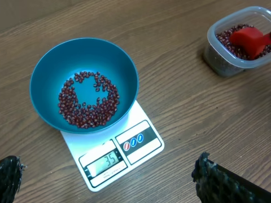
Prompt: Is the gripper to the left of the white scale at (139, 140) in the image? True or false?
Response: True

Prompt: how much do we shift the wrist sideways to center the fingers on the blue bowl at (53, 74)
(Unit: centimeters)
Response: left 10.1

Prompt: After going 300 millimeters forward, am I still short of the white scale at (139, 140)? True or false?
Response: False

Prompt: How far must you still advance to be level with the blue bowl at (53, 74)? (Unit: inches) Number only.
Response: 9.7

